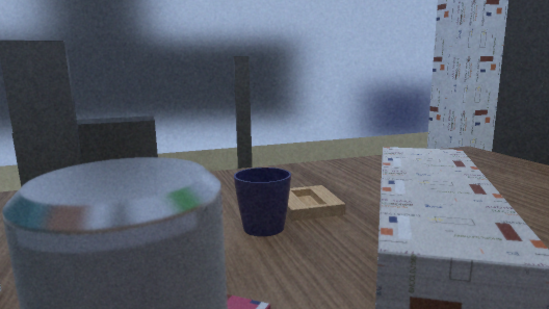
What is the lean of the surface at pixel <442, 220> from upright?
90 deg.

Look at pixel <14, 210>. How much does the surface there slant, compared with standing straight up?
45 deg.

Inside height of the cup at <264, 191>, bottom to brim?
5 centimetres.

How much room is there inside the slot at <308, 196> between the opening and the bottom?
1 centimetre.

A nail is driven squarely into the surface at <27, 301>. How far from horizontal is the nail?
0 deg.

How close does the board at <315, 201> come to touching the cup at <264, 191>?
1 centimetre.

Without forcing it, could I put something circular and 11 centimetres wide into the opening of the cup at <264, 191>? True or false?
False.

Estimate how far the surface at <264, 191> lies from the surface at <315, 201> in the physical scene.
12 centimetres.

